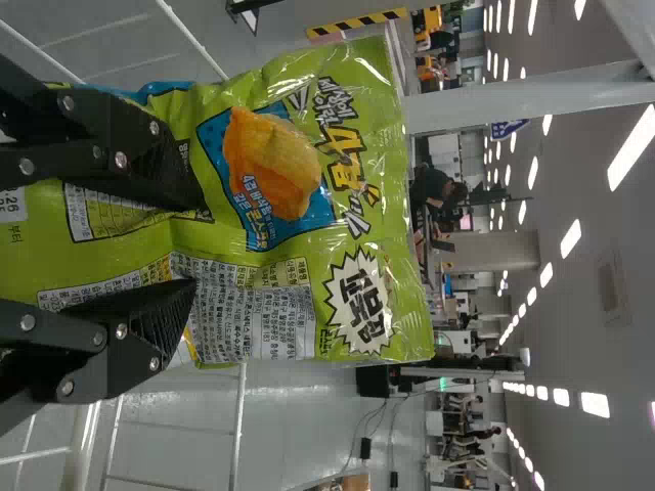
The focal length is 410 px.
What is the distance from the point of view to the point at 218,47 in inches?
86.38

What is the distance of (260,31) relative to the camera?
102.57 inches

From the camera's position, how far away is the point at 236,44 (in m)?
2.354

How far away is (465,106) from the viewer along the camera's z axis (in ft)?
0.688

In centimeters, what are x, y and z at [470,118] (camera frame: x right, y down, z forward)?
(7.3, -6.6, 21.1)

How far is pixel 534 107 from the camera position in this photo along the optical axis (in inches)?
7.86

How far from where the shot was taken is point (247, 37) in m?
2.462

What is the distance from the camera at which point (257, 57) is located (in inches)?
101.13

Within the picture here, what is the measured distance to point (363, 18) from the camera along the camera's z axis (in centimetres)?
305.8

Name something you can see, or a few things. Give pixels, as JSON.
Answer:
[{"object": "bag", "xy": [368, 194]}]
